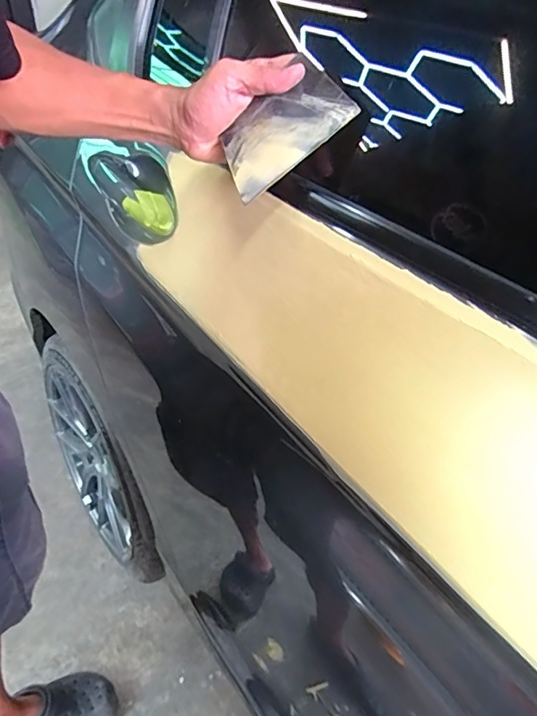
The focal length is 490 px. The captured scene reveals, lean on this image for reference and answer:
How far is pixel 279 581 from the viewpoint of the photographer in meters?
0.737

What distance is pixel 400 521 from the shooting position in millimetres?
348

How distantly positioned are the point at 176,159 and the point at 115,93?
0.128 meters

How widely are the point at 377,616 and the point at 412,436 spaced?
19.6cm

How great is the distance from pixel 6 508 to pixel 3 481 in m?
0.051

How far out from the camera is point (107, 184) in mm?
698

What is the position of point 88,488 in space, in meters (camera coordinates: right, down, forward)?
(-0.459, 0.334, 1.261)

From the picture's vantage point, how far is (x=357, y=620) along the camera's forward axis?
0.565 meters

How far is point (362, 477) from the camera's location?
0.370 meters

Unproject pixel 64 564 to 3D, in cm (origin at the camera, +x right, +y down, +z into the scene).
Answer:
(-52.0, 52.8, 126.1)

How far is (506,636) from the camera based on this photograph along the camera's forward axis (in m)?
0.302

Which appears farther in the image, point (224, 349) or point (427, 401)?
point (224, 349)

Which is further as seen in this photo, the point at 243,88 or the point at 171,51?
the point at 171,51

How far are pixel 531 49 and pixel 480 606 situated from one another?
147.9 cm

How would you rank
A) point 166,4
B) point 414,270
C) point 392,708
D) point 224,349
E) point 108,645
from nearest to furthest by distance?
1. point 414,270
2. point 224,349
3. point 392,708
4. point 166,4
5. point 108,645

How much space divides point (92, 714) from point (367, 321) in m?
1.003

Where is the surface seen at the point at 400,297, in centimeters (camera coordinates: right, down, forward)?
(9.4, -4.3, 34.9)

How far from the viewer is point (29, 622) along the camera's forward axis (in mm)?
1135

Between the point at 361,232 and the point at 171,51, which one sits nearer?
the point at 361,232

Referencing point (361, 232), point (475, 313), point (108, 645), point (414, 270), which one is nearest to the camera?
point (475, 313)

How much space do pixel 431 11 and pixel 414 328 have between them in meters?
1.840

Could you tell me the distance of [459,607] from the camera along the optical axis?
0.334 meters

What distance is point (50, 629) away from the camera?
1122mm
